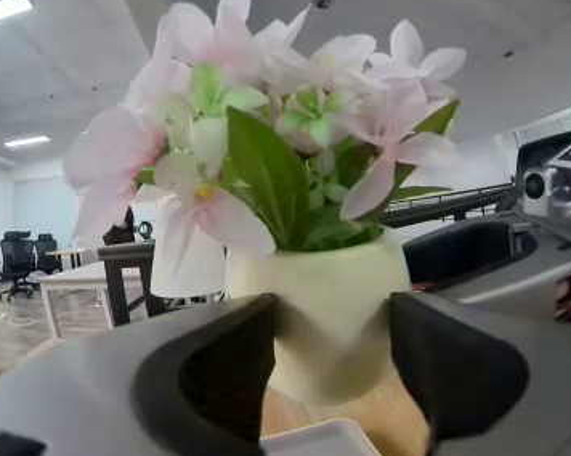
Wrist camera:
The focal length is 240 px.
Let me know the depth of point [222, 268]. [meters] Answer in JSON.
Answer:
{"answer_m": 0.39}
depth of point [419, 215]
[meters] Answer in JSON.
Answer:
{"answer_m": 0.96}
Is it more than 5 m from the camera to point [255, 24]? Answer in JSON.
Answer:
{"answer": false}
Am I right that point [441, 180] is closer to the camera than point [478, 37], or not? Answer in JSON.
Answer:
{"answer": false}
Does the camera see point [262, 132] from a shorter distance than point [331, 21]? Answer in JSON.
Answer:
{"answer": true}
